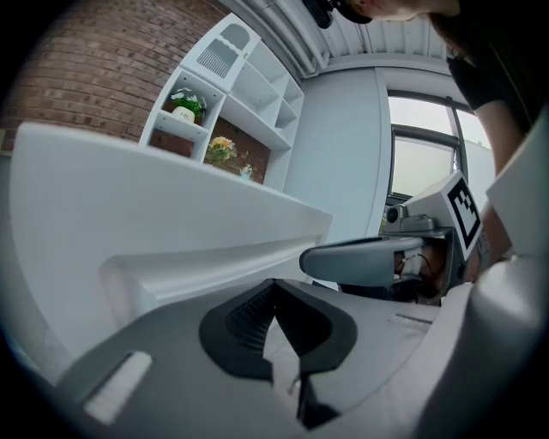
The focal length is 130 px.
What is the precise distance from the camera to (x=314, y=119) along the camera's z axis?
4.261 ft

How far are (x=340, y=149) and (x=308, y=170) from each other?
0.391 metres

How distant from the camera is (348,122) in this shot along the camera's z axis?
1.086 metres

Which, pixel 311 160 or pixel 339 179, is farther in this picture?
pixel 311 160

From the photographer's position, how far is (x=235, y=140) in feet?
3.196

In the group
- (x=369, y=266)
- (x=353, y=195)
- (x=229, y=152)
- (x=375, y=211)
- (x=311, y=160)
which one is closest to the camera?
(x=369, y=266)

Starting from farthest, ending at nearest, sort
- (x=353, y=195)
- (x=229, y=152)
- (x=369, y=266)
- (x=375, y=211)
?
(x=353, y=195) → (x=375, y=211) → (x=229, y=152) → (x=369, y=266)

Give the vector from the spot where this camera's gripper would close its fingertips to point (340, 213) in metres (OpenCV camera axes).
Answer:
(0.591, -0.092, 1.011)

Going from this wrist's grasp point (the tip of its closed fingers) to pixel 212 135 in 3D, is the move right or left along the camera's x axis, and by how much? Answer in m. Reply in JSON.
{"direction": "left", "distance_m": 0.475}

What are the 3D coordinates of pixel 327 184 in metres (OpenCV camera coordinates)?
(0.511, -0.328, 1.201)

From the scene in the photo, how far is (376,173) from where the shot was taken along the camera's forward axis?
957 millimetres

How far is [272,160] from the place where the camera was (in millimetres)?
1212

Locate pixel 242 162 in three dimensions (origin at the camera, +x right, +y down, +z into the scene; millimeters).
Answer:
(-299, -507, 1104)

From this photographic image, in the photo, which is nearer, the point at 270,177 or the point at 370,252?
the point at 370,252

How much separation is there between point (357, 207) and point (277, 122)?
114.7cm

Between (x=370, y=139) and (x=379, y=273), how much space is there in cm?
148.6

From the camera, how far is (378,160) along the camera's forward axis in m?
0.941

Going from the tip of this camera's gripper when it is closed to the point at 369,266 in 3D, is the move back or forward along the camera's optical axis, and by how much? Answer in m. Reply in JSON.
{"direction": "back", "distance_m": 0.039}

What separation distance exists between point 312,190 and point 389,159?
2.604ft

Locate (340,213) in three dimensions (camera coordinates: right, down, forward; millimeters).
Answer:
(605, -46, 1117)

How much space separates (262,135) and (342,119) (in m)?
0.944

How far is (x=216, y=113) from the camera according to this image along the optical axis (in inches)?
20.65

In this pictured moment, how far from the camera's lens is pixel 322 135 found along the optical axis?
123.7cm

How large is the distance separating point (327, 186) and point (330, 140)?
0.524 metres

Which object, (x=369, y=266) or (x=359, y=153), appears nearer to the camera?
(x=369, y=266)

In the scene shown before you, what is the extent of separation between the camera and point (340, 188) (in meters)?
1.128

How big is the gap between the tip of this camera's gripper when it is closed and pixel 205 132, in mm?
723
